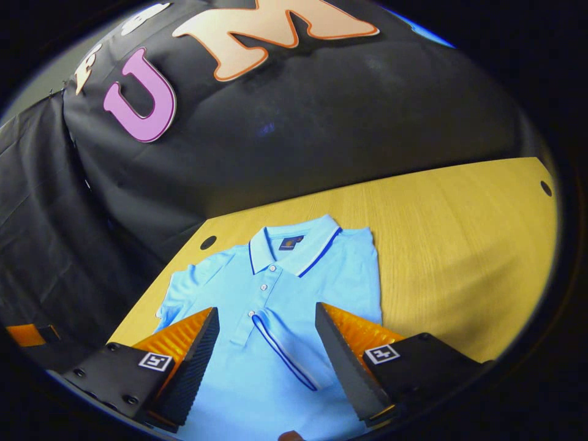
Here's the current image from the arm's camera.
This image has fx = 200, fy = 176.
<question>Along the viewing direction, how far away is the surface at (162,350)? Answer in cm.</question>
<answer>I'd say 6 cm.</answer>
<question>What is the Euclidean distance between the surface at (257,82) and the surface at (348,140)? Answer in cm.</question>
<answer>Estimated: 21 cm.</answer>
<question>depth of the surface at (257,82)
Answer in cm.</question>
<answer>It's about 28 cm away.</answer>
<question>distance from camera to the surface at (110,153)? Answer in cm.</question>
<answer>The surface at (110,153) sits about 40 cm away.</answer>
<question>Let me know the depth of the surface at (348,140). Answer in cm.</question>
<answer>Looks like 34 cm.</answer>
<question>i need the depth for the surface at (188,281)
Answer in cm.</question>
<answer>Close to 35 cm.</answer>
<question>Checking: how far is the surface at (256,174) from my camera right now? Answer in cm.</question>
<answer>Roughly 43 cm from the viewpoint.</answer>
